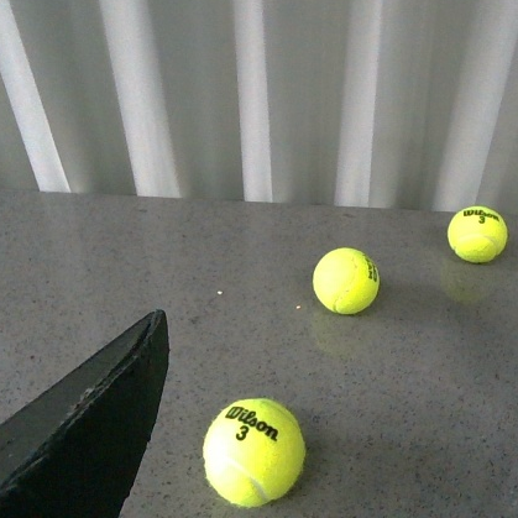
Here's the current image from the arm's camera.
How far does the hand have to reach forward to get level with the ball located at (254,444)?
12 centimetres

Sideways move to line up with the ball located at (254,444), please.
5 centimetres left

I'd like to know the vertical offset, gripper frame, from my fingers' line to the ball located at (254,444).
21 centimetres down

